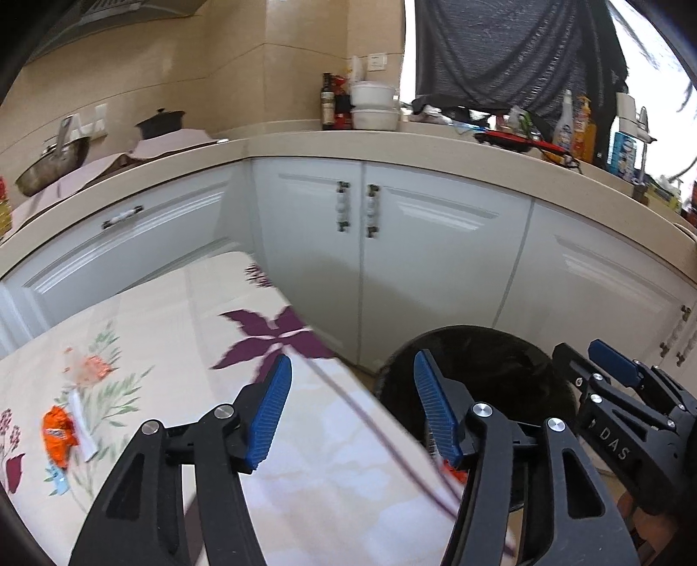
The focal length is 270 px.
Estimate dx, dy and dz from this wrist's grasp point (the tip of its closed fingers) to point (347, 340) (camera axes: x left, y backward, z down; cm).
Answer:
(1.6, -71.1, 11.8)

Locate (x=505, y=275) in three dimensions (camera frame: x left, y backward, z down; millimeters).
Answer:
(-288, -447, -32)

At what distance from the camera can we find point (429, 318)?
0.60 meters

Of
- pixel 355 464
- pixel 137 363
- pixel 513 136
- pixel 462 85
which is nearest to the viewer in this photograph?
pixel 355 464

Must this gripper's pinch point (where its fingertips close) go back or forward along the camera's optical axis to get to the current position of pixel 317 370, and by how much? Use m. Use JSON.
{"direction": "forward", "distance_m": 0.092}

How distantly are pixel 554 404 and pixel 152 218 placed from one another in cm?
89.5

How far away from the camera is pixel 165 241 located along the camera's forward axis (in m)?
0.57

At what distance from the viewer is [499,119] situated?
2.236ft

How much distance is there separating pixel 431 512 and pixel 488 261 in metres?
0.44

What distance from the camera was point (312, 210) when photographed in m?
0.66

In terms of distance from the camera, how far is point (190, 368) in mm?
215

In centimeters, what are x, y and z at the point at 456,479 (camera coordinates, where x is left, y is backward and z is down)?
(-7.2, -14.2, 13.0)

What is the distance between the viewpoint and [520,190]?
1.107ft

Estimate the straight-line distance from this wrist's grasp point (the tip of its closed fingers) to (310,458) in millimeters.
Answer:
89

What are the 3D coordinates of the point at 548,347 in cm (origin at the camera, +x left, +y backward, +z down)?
(-40.8, -43.9, 11.5)

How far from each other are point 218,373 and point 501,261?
475 mm

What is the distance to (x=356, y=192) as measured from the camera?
0.55 m

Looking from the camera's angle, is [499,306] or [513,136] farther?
[513,136]

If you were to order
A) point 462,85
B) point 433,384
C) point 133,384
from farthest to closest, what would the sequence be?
point 462,85 → point 133,384 → point 433,384

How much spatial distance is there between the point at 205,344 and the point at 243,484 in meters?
0.15

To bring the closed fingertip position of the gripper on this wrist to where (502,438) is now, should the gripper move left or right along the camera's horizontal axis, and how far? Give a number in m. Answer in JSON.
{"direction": "right", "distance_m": 0.044}

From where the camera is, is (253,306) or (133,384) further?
(253,306)

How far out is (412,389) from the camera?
0.35 m

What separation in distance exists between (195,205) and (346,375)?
0.66 metres

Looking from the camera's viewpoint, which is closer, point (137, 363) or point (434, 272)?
point (137, 363)

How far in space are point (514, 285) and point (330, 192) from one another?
0.45 metres

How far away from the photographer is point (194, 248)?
0.66 meters
